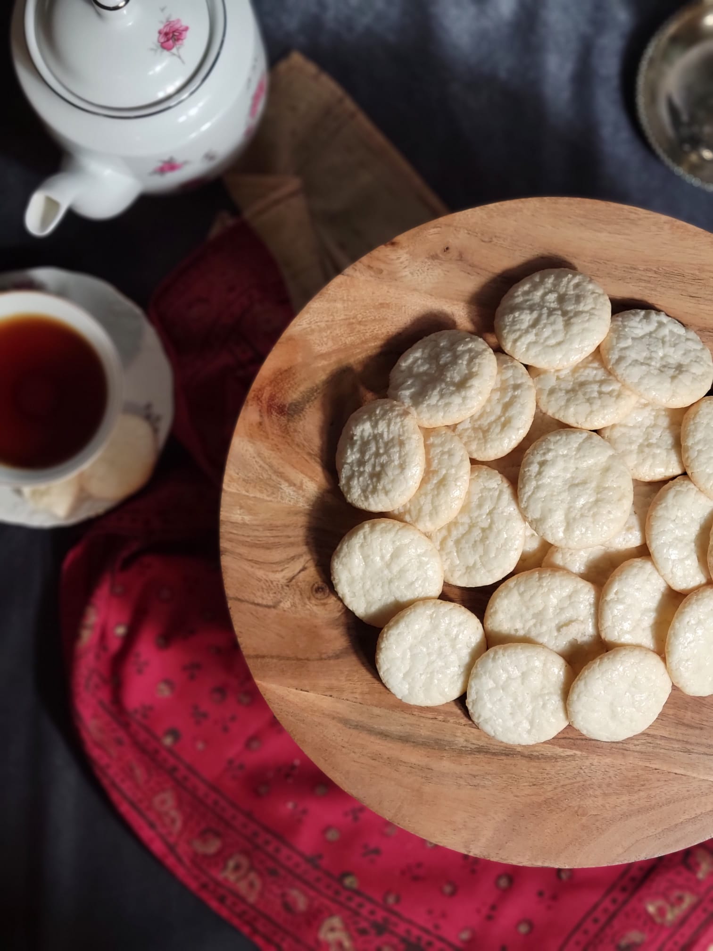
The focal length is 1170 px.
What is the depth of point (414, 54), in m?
0.662
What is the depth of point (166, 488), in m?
0.626
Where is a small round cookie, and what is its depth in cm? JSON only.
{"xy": [547, 613], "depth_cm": 49.7}
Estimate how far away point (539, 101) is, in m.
0.661
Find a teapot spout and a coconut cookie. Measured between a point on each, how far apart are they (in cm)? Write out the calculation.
Teapot spout: at (79, 196), depth ≈ 53.1 cm
Coconut cookie: at (482, 532), depth ≈ 50.0 cm
Difference in the image plane ≈ 23.4 cm
Depth difference = 53.1 - 50.0 = 3.1 cm
Straight-line distance = √(difference in the image plane² + depth difference²) = √(23.4² + 3.1²) = 23.6 cm
